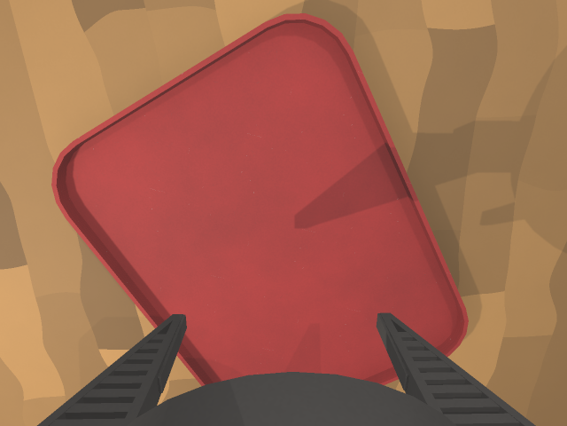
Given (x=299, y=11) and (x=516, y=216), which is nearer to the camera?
(x=299, y=11)

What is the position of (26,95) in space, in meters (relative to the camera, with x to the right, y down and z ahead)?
(-0.117, -0.054, 0.160)

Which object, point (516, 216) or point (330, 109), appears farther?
point (516, 216)

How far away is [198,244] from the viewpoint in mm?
183

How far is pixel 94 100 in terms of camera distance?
0.16m

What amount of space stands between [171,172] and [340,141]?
0.08 meters

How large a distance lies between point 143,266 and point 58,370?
0.09 m

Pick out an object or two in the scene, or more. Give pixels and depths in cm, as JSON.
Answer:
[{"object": "tray", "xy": [264, 211], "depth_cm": 17.7}]

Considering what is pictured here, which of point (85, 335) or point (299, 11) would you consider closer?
point (299, 11)

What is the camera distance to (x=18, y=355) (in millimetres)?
208

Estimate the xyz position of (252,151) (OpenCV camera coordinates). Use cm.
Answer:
(-1.5, -2.9, 16.7)

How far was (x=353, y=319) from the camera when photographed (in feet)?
0.66

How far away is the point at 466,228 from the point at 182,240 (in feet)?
0.49

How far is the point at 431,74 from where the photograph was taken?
0.16 meters

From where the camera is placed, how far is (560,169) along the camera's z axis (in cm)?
17.5

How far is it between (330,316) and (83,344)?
0.476ft

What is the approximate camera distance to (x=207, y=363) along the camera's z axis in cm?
20.8

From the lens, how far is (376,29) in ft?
0.50
